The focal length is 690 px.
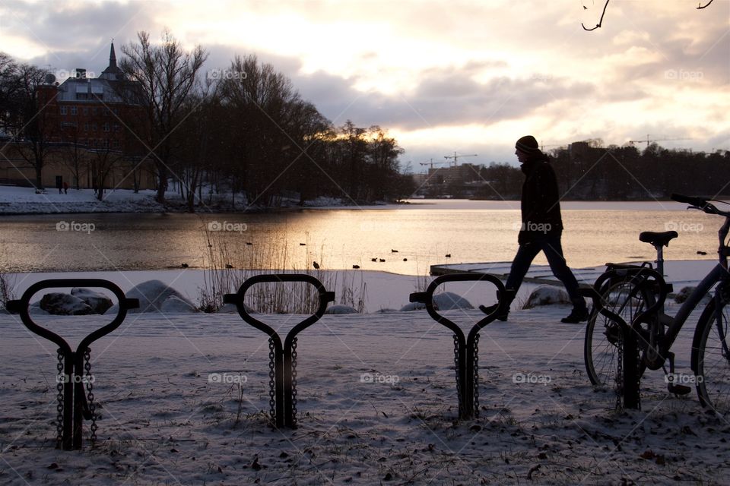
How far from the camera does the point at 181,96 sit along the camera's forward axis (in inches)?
2445

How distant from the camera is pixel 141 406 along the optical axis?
175 inches

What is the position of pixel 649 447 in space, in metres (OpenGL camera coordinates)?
(1.55, -1.12, -3.76)

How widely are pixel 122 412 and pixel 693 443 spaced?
3378 millimetres

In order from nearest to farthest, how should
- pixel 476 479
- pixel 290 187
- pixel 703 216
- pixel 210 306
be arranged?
pixel 476 479
pixel 210 306
pixel 703 216
pixel 290 187

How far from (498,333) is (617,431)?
3.25 meters

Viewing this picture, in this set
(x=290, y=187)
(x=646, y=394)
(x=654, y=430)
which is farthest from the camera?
(x=290, y=187)

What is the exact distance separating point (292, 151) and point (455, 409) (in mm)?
72406

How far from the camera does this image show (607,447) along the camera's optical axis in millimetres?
3756

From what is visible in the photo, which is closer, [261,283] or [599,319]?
[599,319]

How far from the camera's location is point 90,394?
3.89 m

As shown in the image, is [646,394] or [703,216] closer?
[646,394]

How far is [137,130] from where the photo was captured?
63344mm

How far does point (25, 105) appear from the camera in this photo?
207 ft

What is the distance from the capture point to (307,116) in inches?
3066

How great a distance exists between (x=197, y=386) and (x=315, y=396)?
0.89m

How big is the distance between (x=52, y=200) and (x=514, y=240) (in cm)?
4695

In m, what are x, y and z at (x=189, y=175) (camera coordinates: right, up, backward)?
(-18.17, 7.05, -71.38)

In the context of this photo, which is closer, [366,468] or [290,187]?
[366,468]

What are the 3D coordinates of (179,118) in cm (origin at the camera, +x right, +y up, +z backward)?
(-1712, 1145, -6341)

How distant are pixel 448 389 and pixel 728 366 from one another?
1798 millimetres

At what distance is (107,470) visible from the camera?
339 cm

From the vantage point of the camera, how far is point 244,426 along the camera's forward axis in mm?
4062
